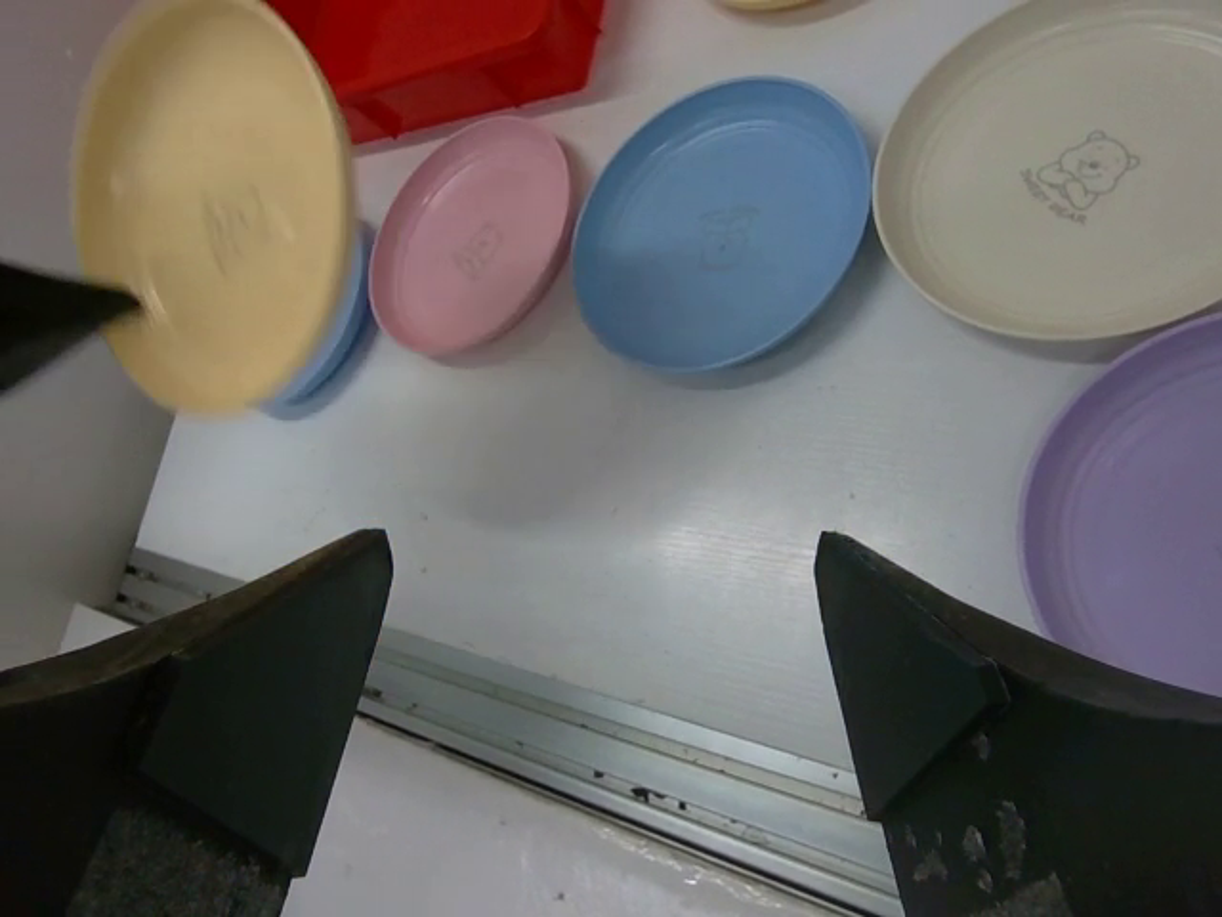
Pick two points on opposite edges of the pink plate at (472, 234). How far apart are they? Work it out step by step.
Physical span ≈ 20.0 cm
Edge pixels: (405, 347), (543, 129)
Span in the image = sqrt((543 - 405)^2 + (347 - 129)^2) = 258 px
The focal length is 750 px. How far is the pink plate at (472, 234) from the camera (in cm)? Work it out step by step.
Distance from the camera = focal length * physical span / span in the image = 750 * 20.0 / 258 = 58.1 cm
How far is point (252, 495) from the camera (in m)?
0.663
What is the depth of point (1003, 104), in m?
0.406
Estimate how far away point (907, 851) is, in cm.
10.1
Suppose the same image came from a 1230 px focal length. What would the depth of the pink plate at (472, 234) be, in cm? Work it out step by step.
Distance from the camera = focal length * physical span / span in the image = 1230 * 20.0 / 258 = 95.3 cm
